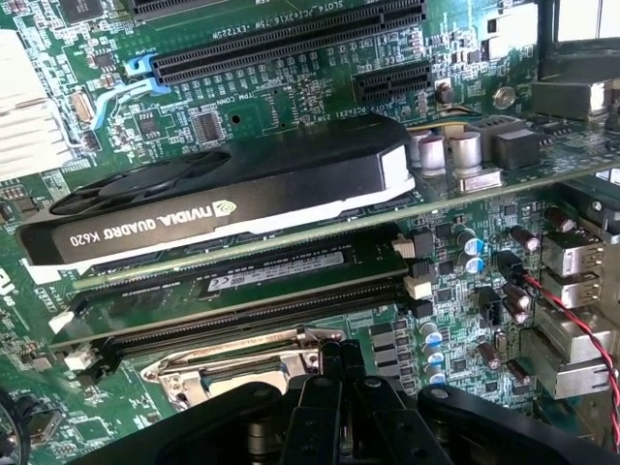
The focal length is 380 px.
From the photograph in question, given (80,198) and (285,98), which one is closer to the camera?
(80,198)

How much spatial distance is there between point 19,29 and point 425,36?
13.7 centimetres

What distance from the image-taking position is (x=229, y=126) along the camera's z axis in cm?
14.1

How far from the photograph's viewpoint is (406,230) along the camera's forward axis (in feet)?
0.54

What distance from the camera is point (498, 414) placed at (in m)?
0.09

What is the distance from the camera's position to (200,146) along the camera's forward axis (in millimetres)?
144

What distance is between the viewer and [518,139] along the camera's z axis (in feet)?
0.28

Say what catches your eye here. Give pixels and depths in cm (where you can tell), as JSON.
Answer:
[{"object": "metal-framed socket", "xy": [227, 372], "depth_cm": 18.7}, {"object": "green motherboard", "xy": [291, 96], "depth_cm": 13.8}, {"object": "black NVIDIA graphics card", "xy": [223, 189], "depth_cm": 7.8}, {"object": "red wire", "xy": [587, 330]}]

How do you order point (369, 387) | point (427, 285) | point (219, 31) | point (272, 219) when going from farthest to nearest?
point (427, 285) → point (219, 31) → point (369, 387) → point (272, 219)

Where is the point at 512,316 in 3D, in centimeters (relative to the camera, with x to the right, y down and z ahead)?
(9.4, 3.7, 17.5)

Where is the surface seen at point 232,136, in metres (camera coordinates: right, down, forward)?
(-0.029, -0.038, 0.143)

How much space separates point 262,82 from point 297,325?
0.11 metres

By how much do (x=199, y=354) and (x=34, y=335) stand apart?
7.7cm

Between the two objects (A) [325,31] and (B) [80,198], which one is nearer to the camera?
(B) [80,198]

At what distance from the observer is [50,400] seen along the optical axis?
194mm

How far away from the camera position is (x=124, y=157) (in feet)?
0.47

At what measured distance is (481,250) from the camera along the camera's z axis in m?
0.17

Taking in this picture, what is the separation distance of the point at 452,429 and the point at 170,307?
0.10 metres
